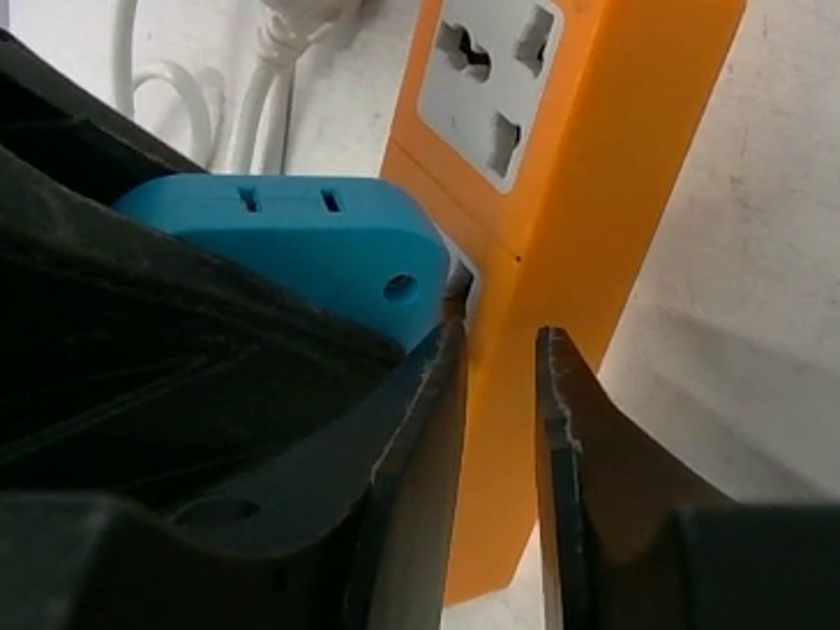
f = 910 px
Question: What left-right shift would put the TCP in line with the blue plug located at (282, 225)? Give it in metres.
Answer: 0.031 metres to the left

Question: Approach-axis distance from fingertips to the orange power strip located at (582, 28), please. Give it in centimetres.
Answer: 3.2 centimetres

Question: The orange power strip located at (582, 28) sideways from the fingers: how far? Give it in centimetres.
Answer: 1.3 centimetres to the right

